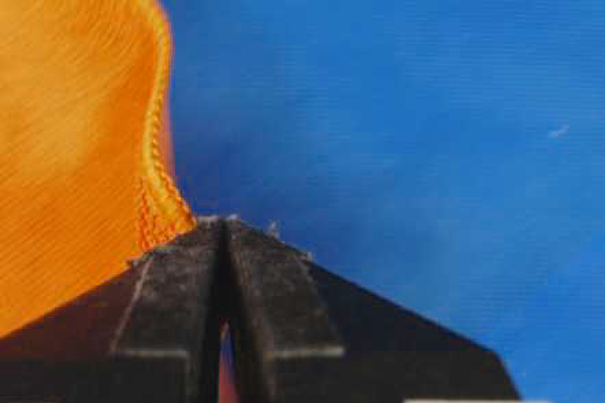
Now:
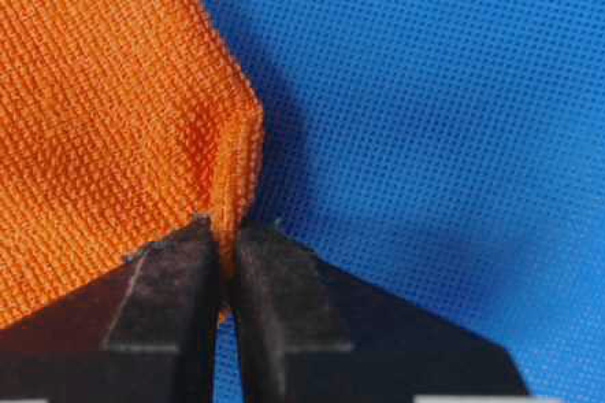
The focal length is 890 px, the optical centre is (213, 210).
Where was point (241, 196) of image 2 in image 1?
moved
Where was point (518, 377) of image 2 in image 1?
on the gripper
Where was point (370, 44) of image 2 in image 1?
out of view
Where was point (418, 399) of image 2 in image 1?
on the gripper
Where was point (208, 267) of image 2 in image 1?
on the gripper
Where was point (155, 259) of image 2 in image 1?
on the gripper
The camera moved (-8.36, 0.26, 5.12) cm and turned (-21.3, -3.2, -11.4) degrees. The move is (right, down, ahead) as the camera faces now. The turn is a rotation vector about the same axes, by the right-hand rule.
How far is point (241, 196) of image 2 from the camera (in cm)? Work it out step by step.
Same point in image 1: it moved, so can't triangulate
Estimated depth ~ 15.0 cm
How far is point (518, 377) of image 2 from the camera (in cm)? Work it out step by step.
Same point in image 1: it moves with the camera, so can't triangulate
Estimated depth ~ 8.2 cm
